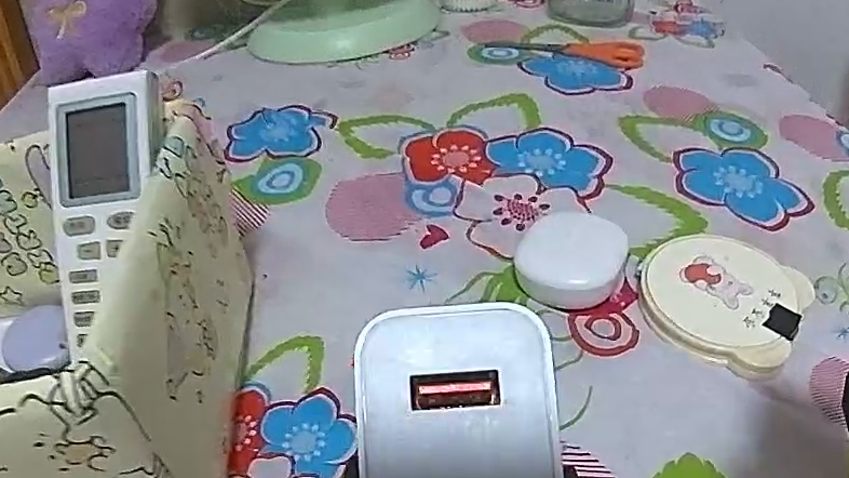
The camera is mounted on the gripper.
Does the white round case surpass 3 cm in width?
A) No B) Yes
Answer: B
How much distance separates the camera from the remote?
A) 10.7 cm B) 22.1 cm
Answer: B
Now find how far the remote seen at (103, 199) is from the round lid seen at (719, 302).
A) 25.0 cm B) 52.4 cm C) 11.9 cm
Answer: A
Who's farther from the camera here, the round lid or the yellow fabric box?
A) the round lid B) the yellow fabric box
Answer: A
